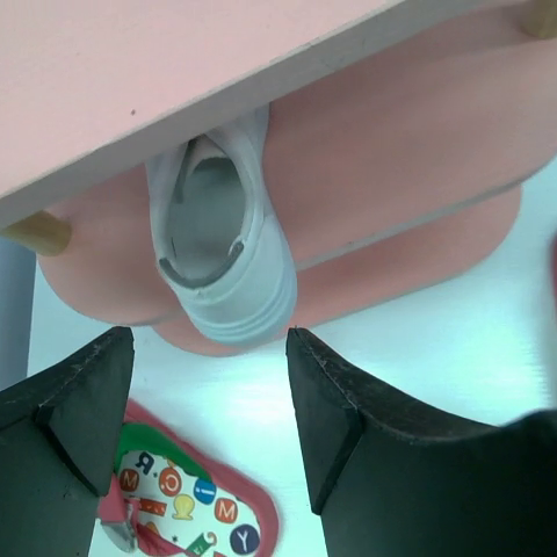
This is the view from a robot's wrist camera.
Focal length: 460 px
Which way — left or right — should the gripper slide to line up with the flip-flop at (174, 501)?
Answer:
left
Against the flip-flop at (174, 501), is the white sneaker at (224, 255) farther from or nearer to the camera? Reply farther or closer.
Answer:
closer
